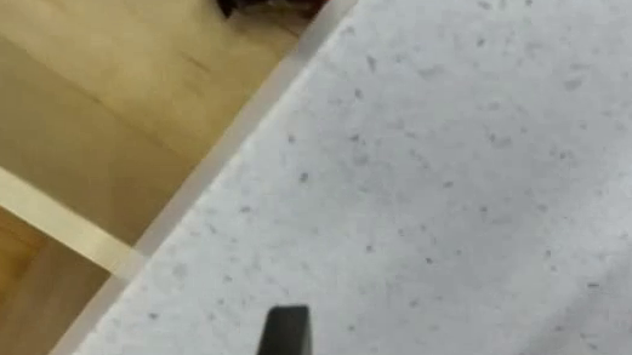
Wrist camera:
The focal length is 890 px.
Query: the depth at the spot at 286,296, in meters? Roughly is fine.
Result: The spot at 286,296 sits about 0.24 m away.
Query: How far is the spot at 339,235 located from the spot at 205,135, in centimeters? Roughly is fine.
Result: Estimated: 17 cm.
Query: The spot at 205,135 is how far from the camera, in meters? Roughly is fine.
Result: Roughly 0.39 m from the viewpoint.
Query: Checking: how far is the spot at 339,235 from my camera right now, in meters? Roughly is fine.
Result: Looks like 0.23 m.
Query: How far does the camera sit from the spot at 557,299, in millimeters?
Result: About 244 mm from the camera.
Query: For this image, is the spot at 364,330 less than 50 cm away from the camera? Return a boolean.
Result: true
